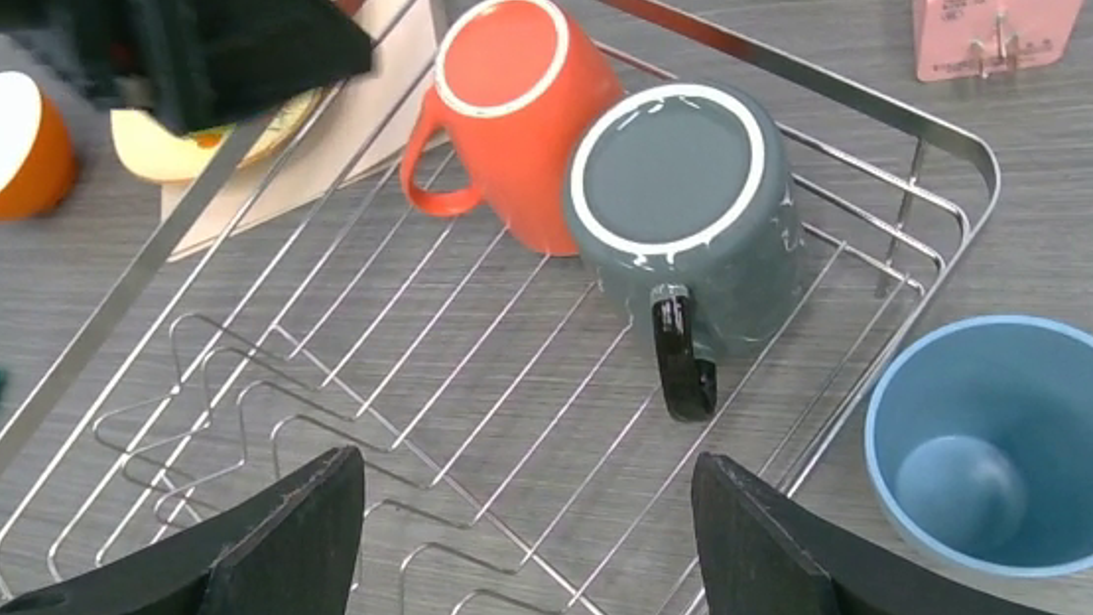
Query: If the image were rotated 180 degrees in its own plane, which side of the dark grey mug at (682, 219) would the light blue mug at (1015, 436) be on, left or right?
Result: left
Query: To set a cup at the far right of the pair in the image, next to which object should it go, the dark grey mug at (682, 219) or the light blue mug at (1015, 436)?
Result: the light blue mug
Query: Taking image rows numbered from the bottom, is the row of the light blue mug at (1015, 436) minus the row of the dark grey mug at (682, 219) negative or positive?
Result: negative
